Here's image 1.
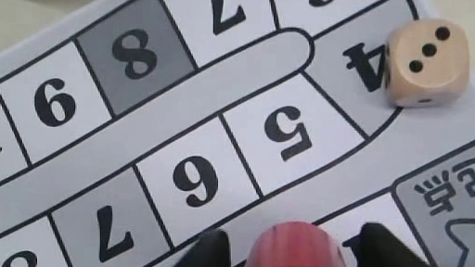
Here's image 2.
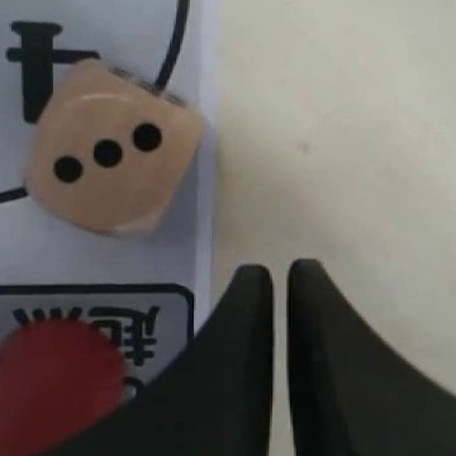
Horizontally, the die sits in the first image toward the right.
